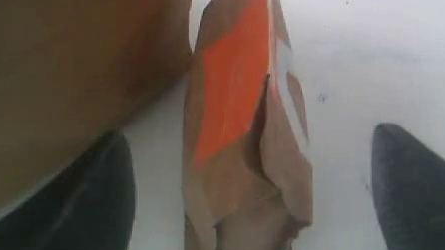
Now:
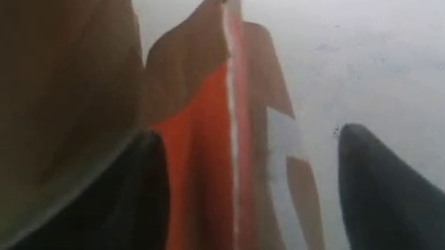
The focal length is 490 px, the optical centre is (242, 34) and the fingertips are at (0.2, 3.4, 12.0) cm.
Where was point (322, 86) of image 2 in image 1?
[313, 67]
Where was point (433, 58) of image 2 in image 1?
[394, 51]
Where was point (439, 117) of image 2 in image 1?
[397, 90]
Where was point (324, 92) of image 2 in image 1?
[314, 71]
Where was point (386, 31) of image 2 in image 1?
[361, 31]
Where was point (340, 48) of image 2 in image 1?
[327, 42]
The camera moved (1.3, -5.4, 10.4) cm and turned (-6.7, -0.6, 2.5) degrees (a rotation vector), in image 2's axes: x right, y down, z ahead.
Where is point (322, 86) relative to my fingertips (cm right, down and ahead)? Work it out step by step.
Match in image 1: (313, 67)
Lens distortion: small
Corrected for the turn = (313, 67) rotated by (6.7, 0.6, -2.5) degrees = (318, 6)
Parallax in y = 6 - 86 = -80 px
Pixels from centre = 6 - 34 = -28 px
Depth = (focal length * move down - pixels from centre * move ahead) / parallax = (490 * (-5.4) - (-28) * 10.4) / (-80) = (-2646 - (-291.2)) / (-80) = -2354.8 / (-80) = 29.4 cm
Right of the camera = (x - centre x) * depth / focal length = (322 - 242) * 29.4 / 490 = 4.8 cm
Down from the camera = (y - centre y) * depth / focal length = (86 - 34) * 29.4 / 490 = 3.1 cm
Offset = (right, down, depth) - fingertips = (4.8, 3.1, 29.4) - (0.2, 3.4, 12.0) = (4.6, -0.3, 17.4) cm
Would closing now pinch that exact spot? no
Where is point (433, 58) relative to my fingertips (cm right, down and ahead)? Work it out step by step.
Match in image 1: (394, 51)
Lens distortion: small
Corrected for the turn = (394, 51) rotated by (6.7, 0.6, -2.5) degrees = (400, -13)
Parallax in y = -13 - 58 = -71 px
Pixels from centre = -13 - 34 = -47 px
Depth = (focal length * move down - pixels from centre * move ahead) / parallax = (490 * (-5.4) - (-47) * 10.4) / (-71) = (-2646 - (-488.8)) / (-71) = -2157.2 / (-71) = 30.4 cm
Right of the camera: about 11.7 cm
Down from the camera: about 1.5 cm
Offset = (right, down, depth) - fingertips = (11.7, 1.5, 30.4) - (0.2, 3.4, 12.0) = (11.5, -1.9, 18.4) cm
Would closing now pinch that exact spot? no
